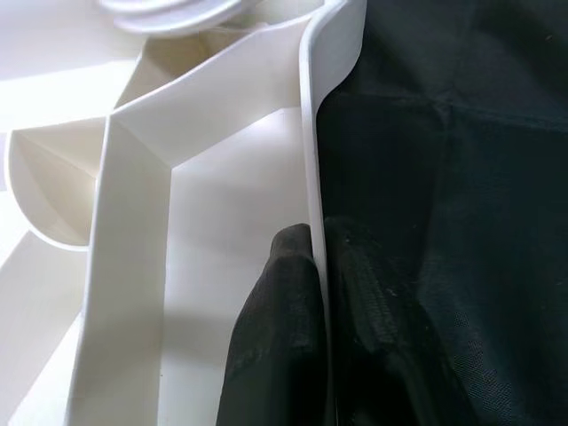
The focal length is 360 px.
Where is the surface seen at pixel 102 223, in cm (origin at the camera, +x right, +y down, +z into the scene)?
(-5.7, 0.3, 11.1)

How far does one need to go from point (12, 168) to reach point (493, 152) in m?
0.167

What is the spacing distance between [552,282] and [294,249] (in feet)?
0.243

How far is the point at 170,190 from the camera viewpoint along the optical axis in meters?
0.147

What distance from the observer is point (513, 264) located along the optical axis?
0.101m

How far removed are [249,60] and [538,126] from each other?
0.095 metres

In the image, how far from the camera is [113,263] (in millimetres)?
109

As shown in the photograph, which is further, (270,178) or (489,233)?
(270,178)

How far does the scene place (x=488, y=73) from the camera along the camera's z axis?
4.99 inches

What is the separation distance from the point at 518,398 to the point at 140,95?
148 millimetres

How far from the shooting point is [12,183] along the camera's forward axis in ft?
0.421

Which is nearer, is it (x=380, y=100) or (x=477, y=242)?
(x=477, y=242)

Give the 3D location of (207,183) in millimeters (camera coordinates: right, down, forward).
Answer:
(-32, -12, 145)

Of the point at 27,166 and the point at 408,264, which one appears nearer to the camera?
the point at 408,264

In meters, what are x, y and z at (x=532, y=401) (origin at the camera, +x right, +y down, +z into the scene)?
(0.059, 0.046, 0.087)

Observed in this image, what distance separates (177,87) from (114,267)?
61 millimetres

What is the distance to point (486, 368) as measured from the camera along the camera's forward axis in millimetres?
92

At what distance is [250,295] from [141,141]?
0.307ft

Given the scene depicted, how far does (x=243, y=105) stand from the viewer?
0.134 m

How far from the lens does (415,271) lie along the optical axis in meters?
0.106

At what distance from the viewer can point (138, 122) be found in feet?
0.420
